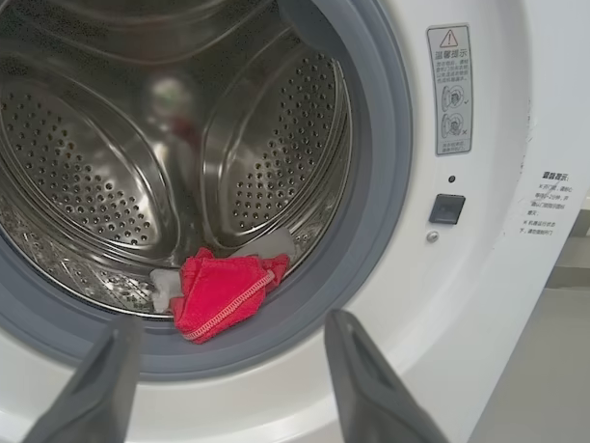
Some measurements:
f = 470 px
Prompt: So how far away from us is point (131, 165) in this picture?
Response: 61.2 cm

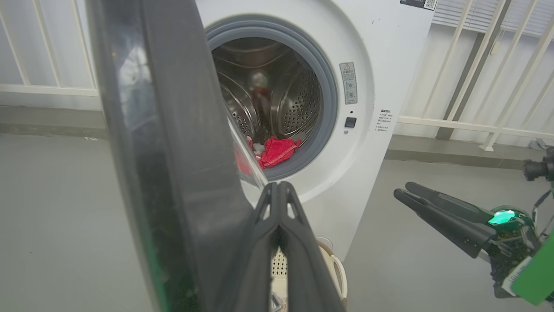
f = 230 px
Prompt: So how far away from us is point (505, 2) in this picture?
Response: 102.2 cm

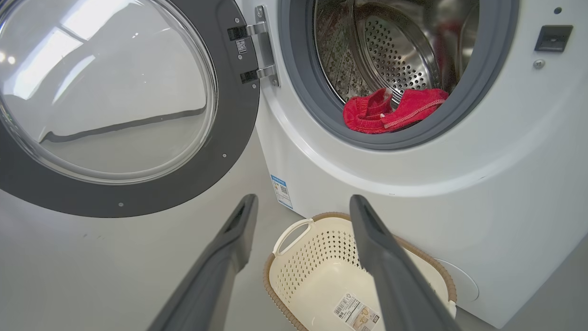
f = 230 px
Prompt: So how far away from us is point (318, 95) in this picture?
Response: 45.0 cm

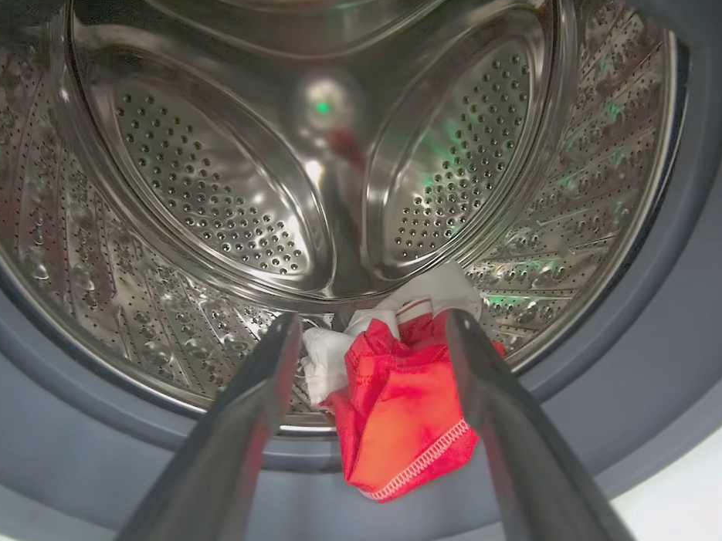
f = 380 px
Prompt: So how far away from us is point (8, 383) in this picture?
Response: 16.6 cm

